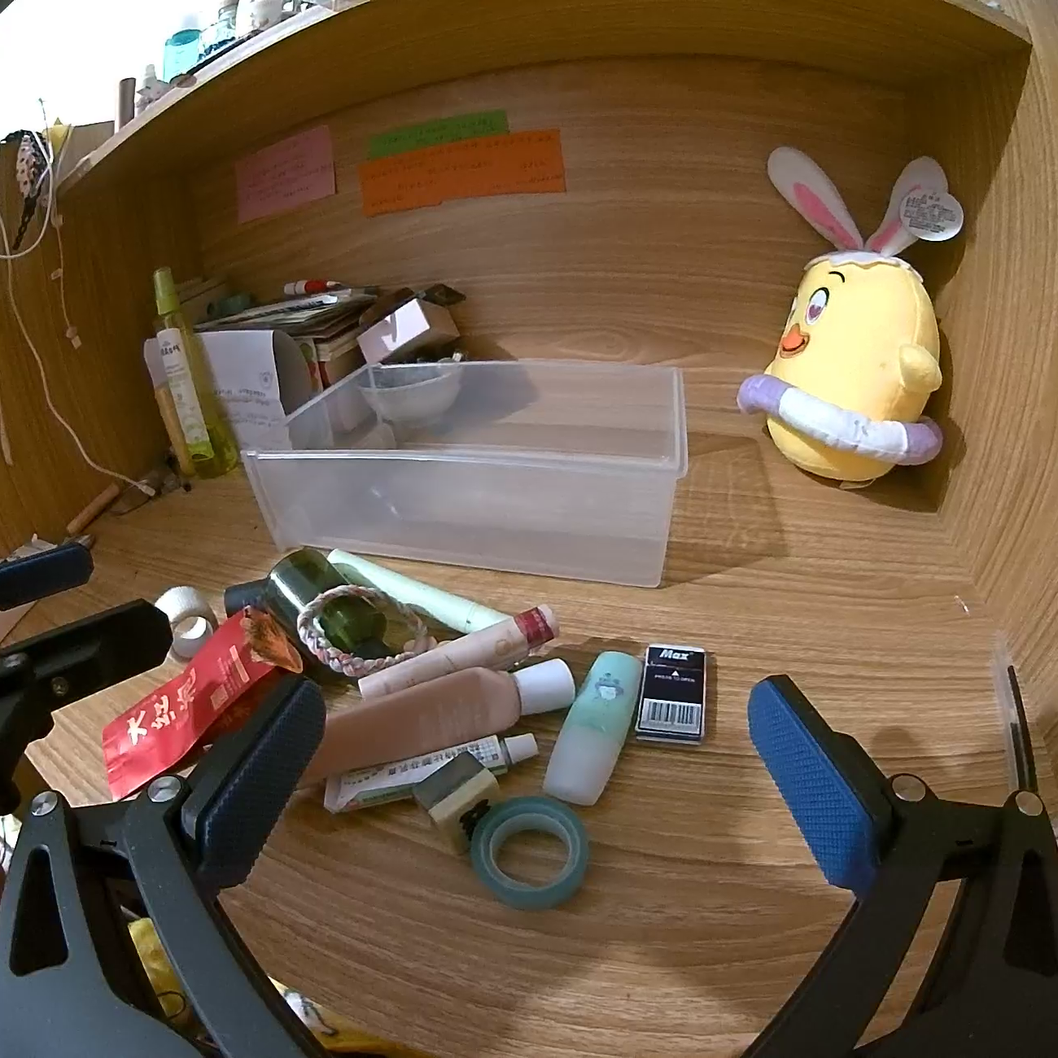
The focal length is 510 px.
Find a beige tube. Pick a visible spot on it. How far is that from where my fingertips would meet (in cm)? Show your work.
Where the fingertips would meet: at (539, 679), depth ~ 12.9 cm
Beige tube: at (501, 644), depth ~ 19.7 cm
Forward = object depth - fingertip depth = 19.7 - 12.9 = 6.8 cm
Right of the fingertips ~ -1.4 cm
Down from the fingertips ~ 0.5 cm
Straight-line distance = sqrt(forward**2 + right**2 + down**2) = sqrt(6.8**2 + (-1.4)**2 + 0.5**2) = 7.0 cm
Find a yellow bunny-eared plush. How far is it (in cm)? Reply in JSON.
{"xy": [859, 343], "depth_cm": 25.8}
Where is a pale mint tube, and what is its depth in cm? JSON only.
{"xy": [456, 611], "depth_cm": 23.9}
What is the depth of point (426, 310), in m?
0.416
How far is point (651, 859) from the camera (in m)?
0.150
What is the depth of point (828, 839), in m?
0.064
